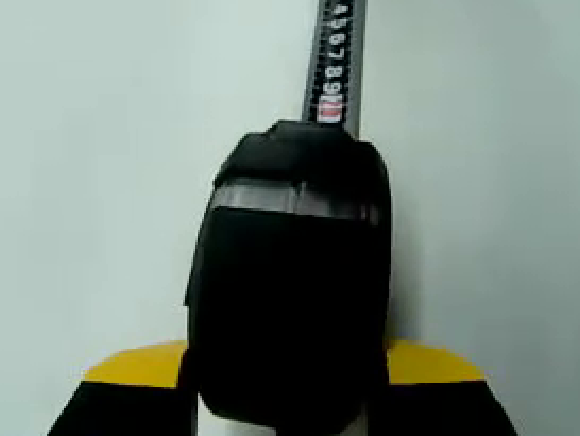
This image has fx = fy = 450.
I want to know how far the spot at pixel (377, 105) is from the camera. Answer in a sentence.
The spot at pixel (377, 105) lies at roughly 20.1 cm from the camera.
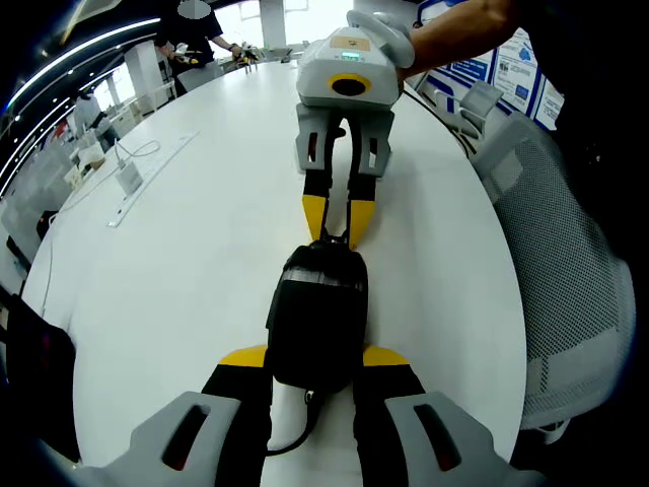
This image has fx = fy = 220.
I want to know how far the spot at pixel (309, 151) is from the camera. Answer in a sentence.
The spot at pixel (309, 151) lies at roughly 17.6 cm from the camera.
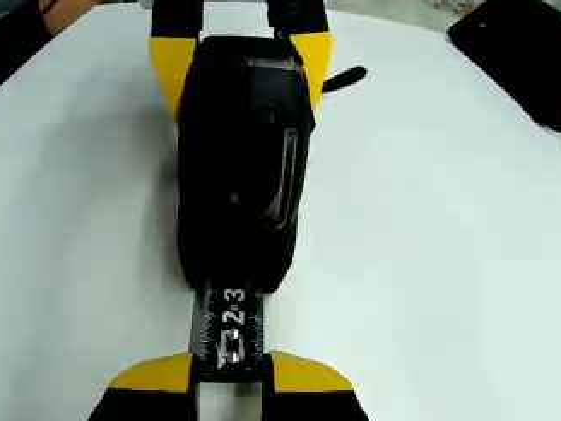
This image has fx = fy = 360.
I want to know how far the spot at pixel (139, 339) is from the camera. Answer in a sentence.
The spot at pixel (139, 339) lies at roughly 13.2 cm from the camera.
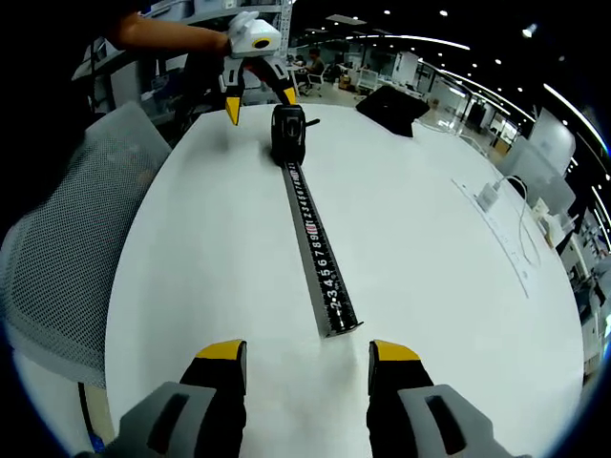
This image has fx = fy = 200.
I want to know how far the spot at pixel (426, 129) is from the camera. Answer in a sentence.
The spot at pixel (426, 129) lies at roughly 60.0 cm from the camera.
